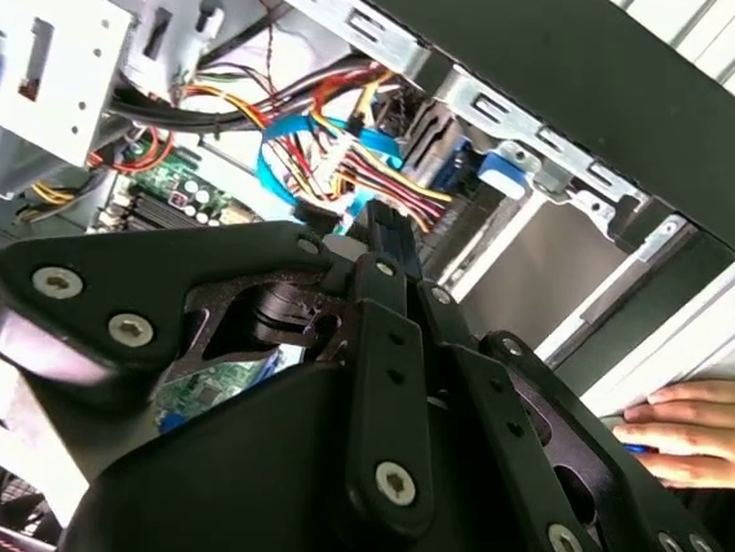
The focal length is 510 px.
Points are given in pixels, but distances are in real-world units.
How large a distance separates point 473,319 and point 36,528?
0.326 m

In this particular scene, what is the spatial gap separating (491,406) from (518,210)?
125 millimetres

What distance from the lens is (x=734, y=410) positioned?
40.8 centimetres

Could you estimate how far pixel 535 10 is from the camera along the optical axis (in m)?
0.147

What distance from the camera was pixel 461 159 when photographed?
0.637ft

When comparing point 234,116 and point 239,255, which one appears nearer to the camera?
point 239,255

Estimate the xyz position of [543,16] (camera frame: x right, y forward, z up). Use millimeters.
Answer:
(51, 148, 75)

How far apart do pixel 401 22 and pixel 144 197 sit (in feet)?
0.827

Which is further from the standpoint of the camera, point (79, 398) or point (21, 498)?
point (21, 498)

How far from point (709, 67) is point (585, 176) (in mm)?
218

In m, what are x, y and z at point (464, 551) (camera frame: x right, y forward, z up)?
(0.013, 0.069, -0.037)

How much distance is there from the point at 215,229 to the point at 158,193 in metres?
0.277

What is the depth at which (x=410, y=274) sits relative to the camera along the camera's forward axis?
0.137 metres

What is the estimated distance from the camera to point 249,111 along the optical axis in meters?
0.270

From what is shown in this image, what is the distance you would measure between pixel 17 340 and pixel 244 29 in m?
0.293

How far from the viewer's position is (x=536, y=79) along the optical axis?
0.156 meters

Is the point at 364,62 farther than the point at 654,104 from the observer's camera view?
Yes

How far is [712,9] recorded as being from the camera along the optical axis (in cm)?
30.0

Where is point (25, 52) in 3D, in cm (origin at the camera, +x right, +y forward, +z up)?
(-11.6, 16.8, 7.6)

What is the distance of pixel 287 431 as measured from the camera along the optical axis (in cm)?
7.4

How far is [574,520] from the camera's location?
2.89 inches

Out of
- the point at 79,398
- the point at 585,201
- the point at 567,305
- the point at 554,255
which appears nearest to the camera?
the point at 79,398

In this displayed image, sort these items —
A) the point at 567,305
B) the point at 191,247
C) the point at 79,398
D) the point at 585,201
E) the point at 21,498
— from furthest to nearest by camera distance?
the point at 21,498 > the point at 567,305 > the point at 585,201 > the point at 191,247 > the point at 79,398
